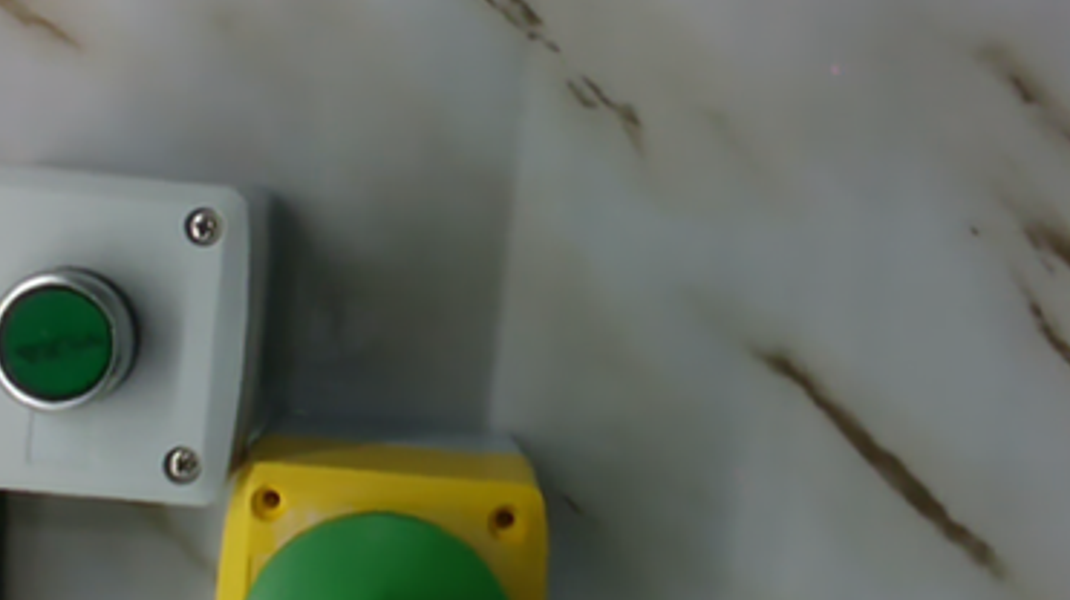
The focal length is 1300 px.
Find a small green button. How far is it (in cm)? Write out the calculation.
Location: (53, 341)
Edges: (54, 287), (54, 402)
Span in pixels = 402 - 287 = 115 px
True span ~ 2.4 cm
Distance = focal length * true span / span in pixels = 1300 * 2.4 / 115 = 27.1 cm
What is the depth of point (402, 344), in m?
0.349
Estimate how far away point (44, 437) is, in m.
0.278
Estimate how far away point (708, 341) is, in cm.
34.9
